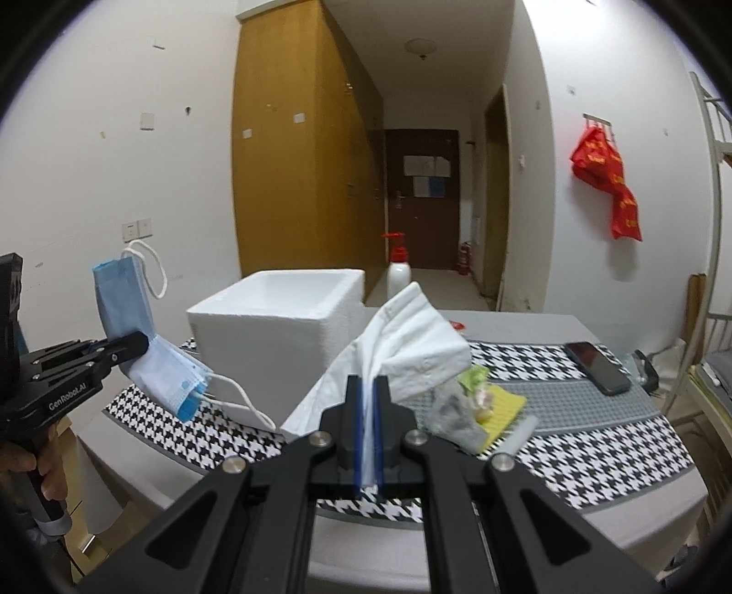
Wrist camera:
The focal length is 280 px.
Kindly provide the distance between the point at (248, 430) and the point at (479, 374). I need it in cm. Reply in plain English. Close to 30.9 centimetres.
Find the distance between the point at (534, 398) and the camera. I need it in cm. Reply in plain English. Its depth is about 34.7 centimetres.
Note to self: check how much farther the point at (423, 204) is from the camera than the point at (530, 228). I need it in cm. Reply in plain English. Around 223.2 centimetres, I think.
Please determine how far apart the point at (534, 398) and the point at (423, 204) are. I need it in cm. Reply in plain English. It comes to 379.5 centimetres.
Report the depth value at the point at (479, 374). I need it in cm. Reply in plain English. Estimated at 33.2 centimetres.
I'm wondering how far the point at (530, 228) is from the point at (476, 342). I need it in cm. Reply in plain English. It comes to 140.4 centimetres.
